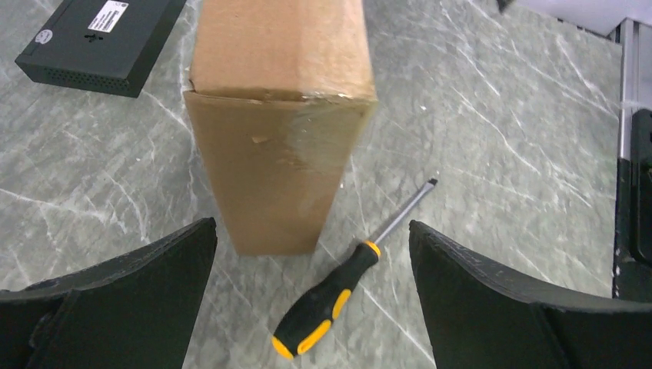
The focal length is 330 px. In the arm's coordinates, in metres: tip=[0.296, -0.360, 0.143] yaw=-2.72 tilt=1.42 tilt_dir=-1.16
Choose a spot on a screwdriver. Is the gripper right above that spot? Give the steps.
Screwdriver: at (330, 307)
Going straight down, the gripper lands at: (301, 290)
Gap right in the image ≈ 0.020 m
Gap up in the image ≈ -0.018 m
Image right, in the arm's axes = (cos(yaw), sin(yaw)) = (cos(-2.72), sin(-2.72)) = (-0.912, -0.409)
Image up, in the arm's axes = (-sin(yaw), cos(yaw)) = (0.409, -0.912)
Move = gap right × image right + gap up × image up = 0.020 × (-0.912, -0.409) + (-0.018) × (0.409, -0.912) = (-0.026, 0.008) m
Target = tip + move = (0.296, -0.360) + (-0.026, 0.008) = (0.270, -0.352) m
Length of the move = √((-0.026)² + 0.008²) = 0.027 m
Lined up (within 0.02 m)? 0.027 ≥ 0.02, so no
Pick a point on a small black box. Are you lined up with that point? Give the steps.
Small black box: at (100, 38)
Going straight down, the gripper lands at: (301, 290)
Gap right in the image ≈ -0.209 m
Gap up in the image ≈ 0.222 m
Image right, in the arm's axes = (cos(yaw), sin(yaw)) = (cos(-2.72), sin(-2.72)) = (-0.912, -0.409)
Image up, in the arm's axes = (-sin(yaw), cos(yaw)) = (0.409, -0.912)
Move = gap right × image right + gap up × image up = -0.209 × (-0.912, -0.409) + 0.222 × (0.409, -0.912) = (0.281, -0.117) m
Target = tip + move = (0.296, -0.360) + (0.281, -0.117) = (0.577, -0.477) m
Length of the move = √(0.281² + (-0.117)²) = 0.304 m
Lined up (within 0.02 m)? 0.304 ≥ 0.02, so no
